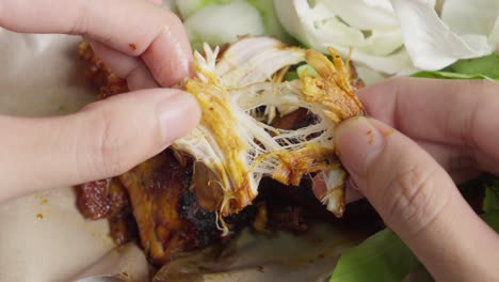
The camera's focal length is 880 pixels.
> I'm wondering how far the browned grilled meat @ x=173, y=199 is from the spot at pixel x=481, y=121.
A: 17.0 cm
B: 27.6 cm
C: 10.5 cm
C
> What depth would a depth sensor at the camera report for the browned grilled meat @ x=173, y=199?
A: 28.9 cm
B: 41.0 cm
A
> camera to the spot at pixel x=46, y=98 distance pls
A: 62.3 cm
B: 31.5 cm
C: 44.3 cm
B
> Depth to the spot at pixel x=79, y=125, please.
A: 10.8 cm
B: 15.4 cm
C: 21.9 cm
C
> I want to know how far the spot at pixel x=468, y=238 is from the camera.
A: 21.5 cm
B: 9.9 cm
A
> Say the depth of the spot at pixel x=481, y=121.
A: 44.6 cm
B: 23.7 cm
B
